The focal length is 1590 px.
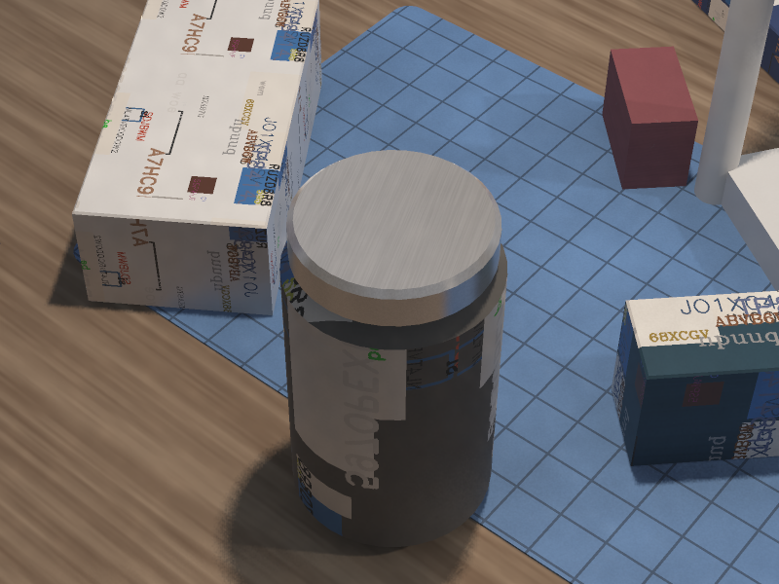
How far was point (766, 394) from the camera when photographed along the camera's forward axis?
0.531m

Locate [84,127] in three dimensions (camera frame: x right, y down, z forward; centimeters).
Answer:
(-13.1, -7.0, 68.0)

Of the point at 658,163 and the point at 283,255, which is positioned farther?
the point at 658,163

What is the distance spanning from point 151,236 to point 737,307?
21.0 cm

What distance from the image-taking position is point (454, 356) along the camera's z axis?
0.462m

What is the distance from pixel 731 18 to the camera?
0.586 meters

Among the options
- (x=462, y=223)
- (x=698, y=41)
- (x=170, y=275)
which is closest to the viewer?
(x=462, y=223)

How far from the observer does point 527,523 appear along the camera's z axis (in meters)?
0.537

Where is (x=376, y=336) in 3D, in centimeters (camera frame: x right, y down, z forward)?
(-0.4, 1.3, 45.3)

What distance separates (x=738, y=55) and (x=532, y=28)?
0.155m

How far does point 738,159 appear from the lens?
2.076 feet

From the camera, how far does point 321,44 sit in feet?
2.365

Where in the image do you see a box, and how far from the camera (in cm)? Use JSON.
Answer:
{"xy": [202, 156], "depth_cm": 59.5}

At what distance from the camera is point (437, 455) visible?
19.38 inches

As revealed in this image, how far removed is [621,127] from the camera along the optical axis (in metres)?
0.647

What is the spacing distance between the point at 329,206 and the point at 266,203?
116 mm

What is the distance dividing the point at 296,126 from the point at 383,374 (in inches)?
7.56

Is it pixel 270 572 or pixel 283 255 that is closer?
pixel 283 255
